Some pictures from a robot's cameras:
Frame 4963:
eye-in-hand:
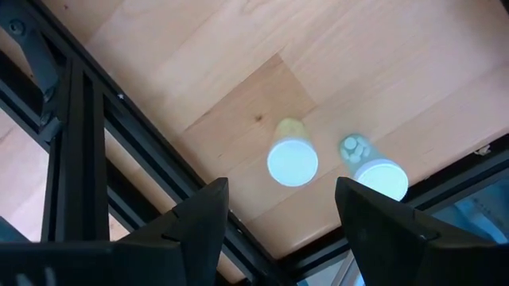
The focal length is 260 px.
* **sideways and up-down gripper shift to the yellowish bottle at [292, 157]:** right by 8 mm, up by 4 mm
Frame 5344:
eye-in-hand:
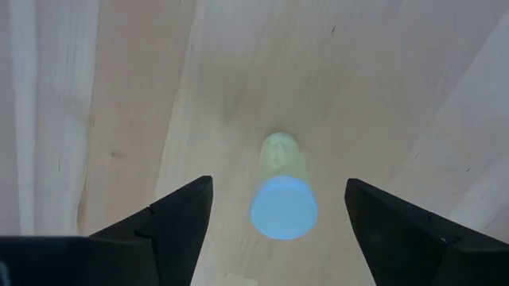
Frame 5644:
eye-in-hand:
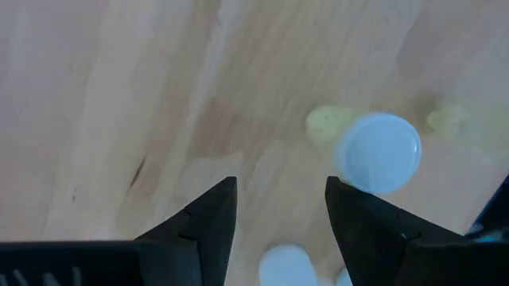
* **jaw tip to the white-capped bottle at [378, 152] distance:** 42 mm
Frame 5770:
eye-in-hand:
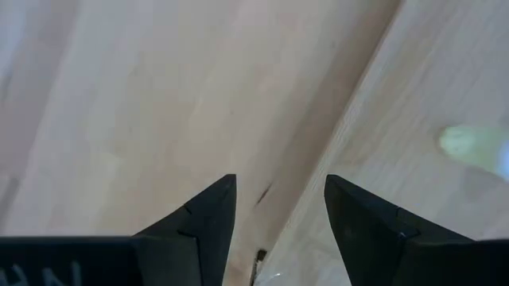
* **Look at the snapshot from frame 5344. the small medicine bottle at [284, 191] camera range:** 97 mm
